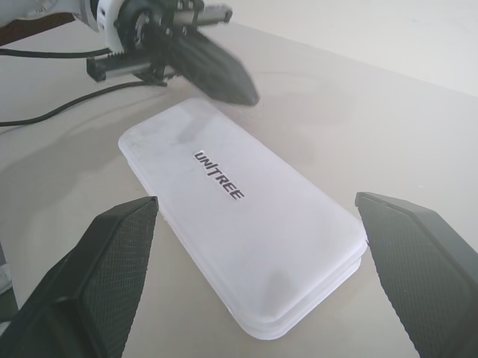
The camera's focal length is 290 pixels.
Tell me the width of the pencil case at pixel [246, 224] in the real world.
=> about 9.2 centimetres
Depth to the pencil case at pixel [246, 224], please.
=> about 18.6 centimetres
